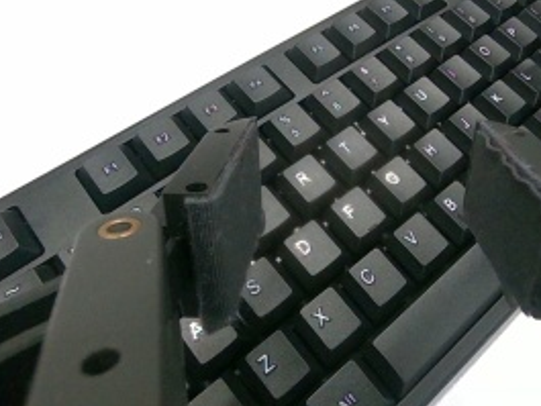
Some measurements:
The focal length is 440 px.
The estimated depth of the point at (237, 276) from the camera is 3.9in.
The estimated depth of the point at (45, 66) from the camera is 7.6in.
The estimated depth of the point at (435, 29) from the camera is 6.7in.
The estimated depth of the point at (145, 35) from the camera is 7.9in.
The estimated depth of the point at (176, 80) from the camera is 7.4in.
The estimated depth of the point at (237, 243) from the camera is 3.9in.
